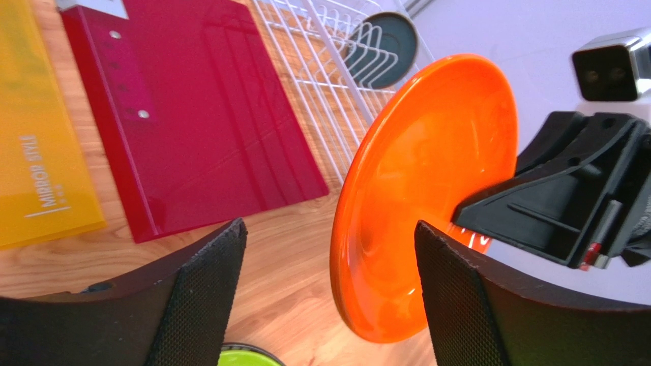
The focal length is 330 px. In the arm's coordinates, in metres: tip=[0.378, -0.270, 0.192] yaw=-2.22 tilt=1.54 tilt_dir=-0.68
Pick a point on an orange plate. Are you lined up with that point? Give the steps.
Orange plate: at (435, 154)
Where the gripper would land if lowered straight down: (328, 228)
Offset right in the image ≈ 0.047 m
Offset up in the image ≈ 0.051 m
Image right, in the arm's axes = (cos(yaw), sin(yaw)) = (cos(-2.22), sin(-2.22)) = (-0.605, -0.797)
Image up, in the arm's axes = (-sin(yaw), cos(yaw)) = (0.797, -0.605)
Move = offset right × image right + offset up × image up = 0.047 × (-0.605, -0.797) + 0.051 × (0.797, -0.605) = (0.012, -0.068) m
Goal = tip + move = (0.378, -0.270) + (0.012, -0.068) = (0.390, -0.338) m
Distance to move = √(0.012² + (-0.068)²) = 0.069 m
Lined up (within 0.02 m)? 0.069 ≥ 0.02, so no
